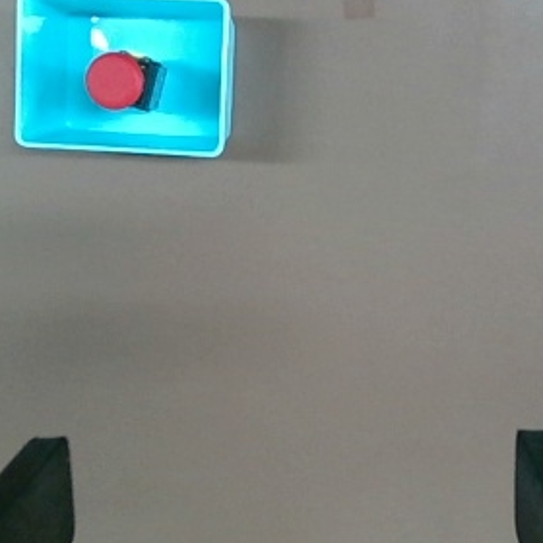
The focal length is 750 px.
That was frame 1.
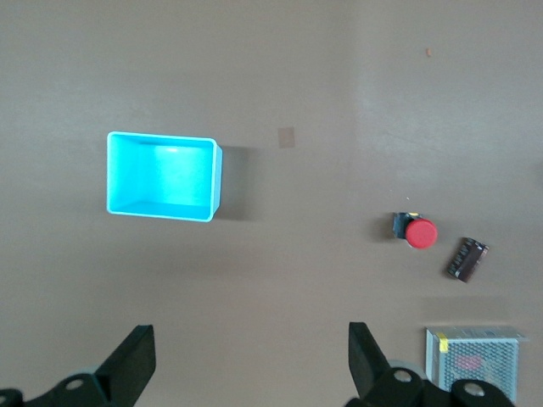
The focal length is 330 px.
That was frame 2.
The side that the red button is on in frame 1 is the left.
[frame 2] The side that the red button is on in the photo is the right.
